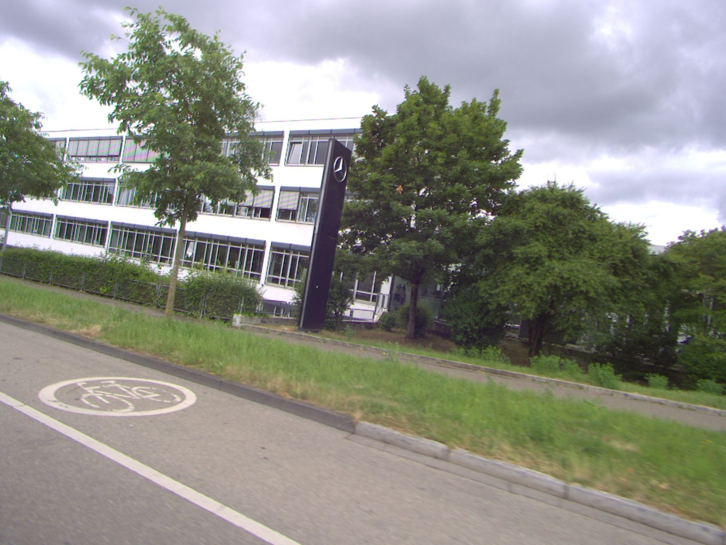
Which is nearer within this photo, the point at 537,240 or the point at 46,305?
the point at 46,305

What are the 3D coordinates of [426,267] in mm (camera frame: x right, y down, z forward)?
(2472, -169, 17625)

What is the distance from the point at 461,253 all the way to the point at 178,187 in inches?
386

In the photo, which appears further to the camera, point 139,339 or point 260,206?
point 260,206

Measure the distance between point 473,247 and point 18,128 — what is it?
47.3ft

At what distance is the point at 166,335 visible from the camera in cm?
801

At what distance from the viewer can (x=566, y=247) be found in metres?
14.1

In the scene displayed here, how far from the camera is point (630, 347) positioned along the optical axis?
1764 cm

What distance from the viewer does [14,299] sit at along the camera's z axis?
9495 millimetres

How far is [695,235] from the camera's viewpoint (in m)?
15.1

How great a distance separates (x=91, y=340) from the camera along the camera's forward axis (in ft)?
23.4

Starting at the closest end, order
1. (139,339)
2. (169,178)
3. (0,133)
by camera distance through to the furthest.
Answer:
1. (139,339)
2. (169,178)
3. (0,133)

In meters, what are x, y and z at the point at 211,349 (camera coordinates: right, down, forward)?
(-2.47, 1.20, 7.13)

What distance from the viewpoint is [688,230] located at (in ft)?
49.8

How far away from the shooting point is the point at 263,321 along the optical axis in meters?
15.6

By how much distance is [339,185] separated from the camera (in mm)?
15124

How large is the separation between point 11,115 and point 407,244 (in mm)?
12542

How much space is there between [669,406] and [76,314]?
12384 mm

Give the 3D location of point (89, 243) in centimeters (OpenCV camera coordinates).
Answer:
(-2650, -275, 4208)

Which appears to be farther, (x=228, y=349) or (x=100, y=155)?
(x=100, y=155)

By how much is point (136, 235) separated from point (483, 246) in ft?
104

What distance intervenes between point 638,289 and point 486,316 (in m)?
4.63

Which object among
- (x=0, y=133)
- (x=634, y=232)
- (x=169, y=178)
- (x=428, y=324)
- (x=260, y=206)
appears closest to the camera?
(x=169, y=178)
